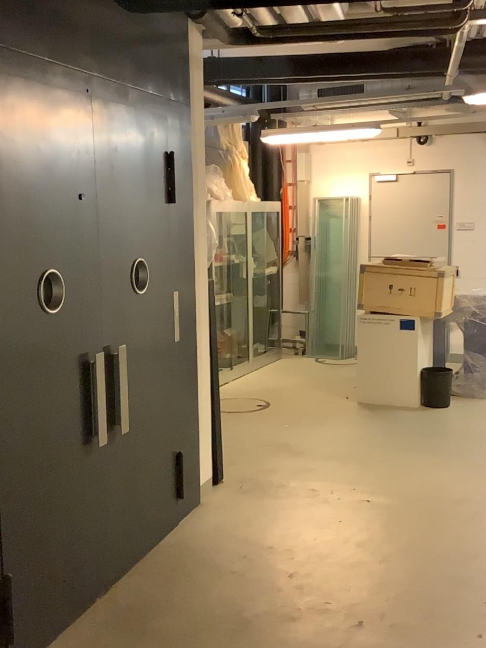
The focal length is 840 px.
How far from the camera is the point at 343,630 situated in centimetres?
375

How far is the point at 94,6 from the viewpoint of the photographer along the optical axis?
2.31m

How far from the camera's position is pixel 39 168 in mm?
3543

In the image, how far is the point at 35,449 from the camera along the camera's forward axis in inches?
143

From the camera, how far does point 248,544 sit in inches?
187

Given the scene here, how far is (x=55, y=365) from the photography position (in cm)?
377

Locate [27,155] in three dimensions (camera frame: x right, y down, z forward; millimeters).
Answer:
(-875, -682, 3450)

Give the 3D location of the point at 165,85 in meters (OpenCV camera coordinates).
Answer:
(-0.21, -0.64, 2.27)

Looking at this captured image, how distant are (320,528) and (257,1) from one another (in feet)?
9.69

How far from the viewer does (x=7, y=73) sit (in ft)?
7.80

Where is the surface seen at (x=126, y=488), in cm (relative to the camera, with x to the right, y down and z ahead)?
(-62, 87, 448)

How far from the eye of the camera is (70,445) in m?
3.92

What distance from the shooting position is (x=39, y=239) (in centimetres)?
360
